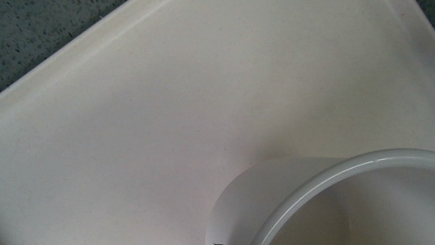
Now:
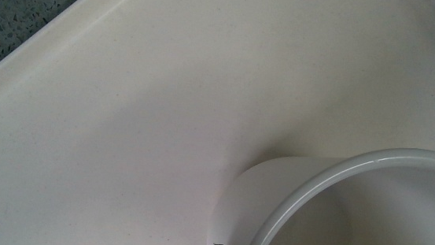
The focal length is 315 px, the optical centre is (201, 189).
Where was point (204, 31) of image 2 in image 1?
[208, 48]
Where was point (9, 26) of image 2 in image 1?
[39, 38]
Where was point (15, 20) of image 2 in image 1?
[44, 33]
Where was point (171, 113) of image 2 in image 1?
[177, 116]
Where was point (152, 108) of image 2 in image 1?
[161, 112]
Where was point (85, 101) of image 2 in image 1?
[102, 104]
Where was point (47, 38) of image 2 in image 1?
[71, 49]
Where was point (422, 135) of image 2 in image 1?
[395, 142]
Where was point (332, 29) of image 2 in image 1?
[318, 49]
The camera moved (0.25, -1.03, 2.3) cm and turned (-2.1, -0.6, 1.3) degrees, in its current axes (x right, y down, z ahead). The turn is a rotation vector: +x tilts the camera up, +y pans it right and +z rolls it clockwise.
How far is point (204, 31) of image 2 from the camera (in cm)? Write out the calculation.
Match in image 1: (208, 48)
Lens distortion: small
With the camera's turn undone = (208, 48) rotated by (2.1, 0.6, -1.3) degrees = (208, 34)
Disparity in x = 208 − 204 = 4 px, too small to triangulate
Depth ≈ 16.7 cm
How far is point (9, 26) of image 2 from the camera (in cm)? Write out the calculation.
Match in image 1: (39, 38)
Lens distortion: small
With the camera's turn undone = (39, 38) rotated by (2.1, 0.6, -1.3) degrees = (37, 28)
Disparity in x = 37 − 9 = 28 px
Pixels from centre = 37 − 201 = -164 px
Depth = (focal length × move right − pixels from centre × move ahead) / disparity = (315 × 0.25 − (-164) × 2.3) / 28 = (78.75 − (-377.2)) / 28 = 455.95 / 28 = 16.3 cm
